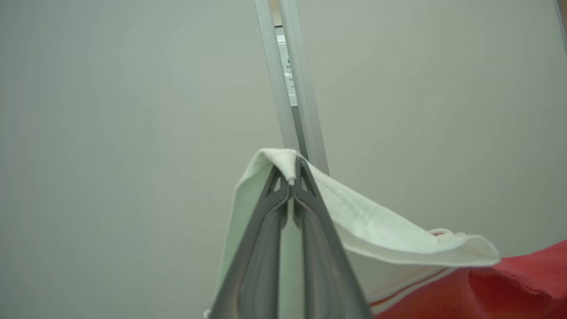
Checking: how far is the pale wall located at (111,133) from my camera right now (millimetres)?
347
Quick sanity check: the point at (118,77) more than 600 millimeters out from the camera?
nope
Depth check: which is nearer the camera, the point at (160,175) or the point at (503,114)?
point at (160,175)
What depth would a depth sensor at the camera report for the point at (416,150) (millimetres)?
427
How far back from the lens is the point at (47,95) (millimetres)?
327
How far off is the point at (154,266) from whoever took this picture (millimetres)?
373
Depth reading at the point at (403,120) (millimetres)?
417
